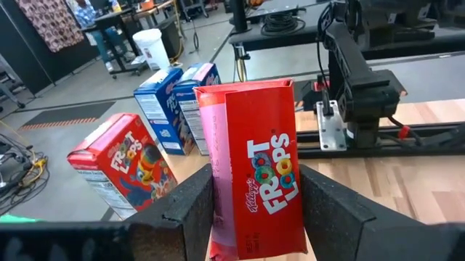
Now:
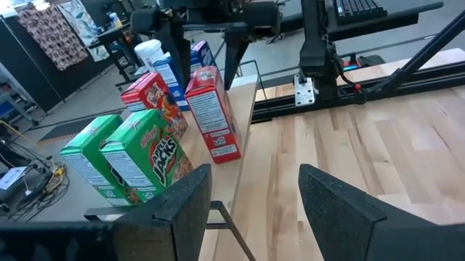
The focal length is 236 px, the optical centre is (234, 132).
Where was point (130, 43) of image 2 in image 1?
[128, 30]
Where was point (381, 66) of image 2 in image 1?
[428, 104]
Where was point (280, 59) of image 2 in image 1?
[285, 63]
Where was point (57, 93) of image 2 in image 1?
[48, 76]
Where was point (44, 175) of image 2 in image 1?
[23, 165]
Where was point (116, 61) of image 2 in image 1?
[113, 48]
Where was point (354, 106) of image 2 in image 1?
[398, 159]
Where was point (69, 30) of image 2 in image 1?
[65, 10]
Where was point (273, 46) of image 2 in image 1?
[280, 49]
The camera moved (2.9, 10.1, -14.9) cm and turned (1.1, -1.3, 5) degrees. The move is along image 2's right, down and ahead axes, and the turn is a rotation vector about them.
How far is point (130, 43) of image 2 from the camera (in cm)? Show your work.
Match in image 1: (128, 30)
Lens distortion: small
Without the rotation = (128, 30) rotated by (-1.1, 1.3, -5) degrees = (127, 46)
Disparity in x = 127 - 130 = -3 px, too small to triangulate
Estimated depth ≈ 398.0 cm
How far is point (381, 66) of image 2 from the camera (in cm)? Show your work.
Match in image 1: (428, 104)
Lens distortion: small
Without the rotation = (428, 104) rotated by (-1.1, 1.3, -5) degrees = (434, 91)
Disparity in x = 434 - 381 = 53 px
Pixels from centre = 434 - 234 = 200 px
Depth = (focal length * move right - pixels from centre * move ahead) / disparity = (236 * 2.9 - 200 * (-14.9)) / 53 = (684.4 - (-2980)) / 53 = 3664.4 / 53 = 69.1 cm
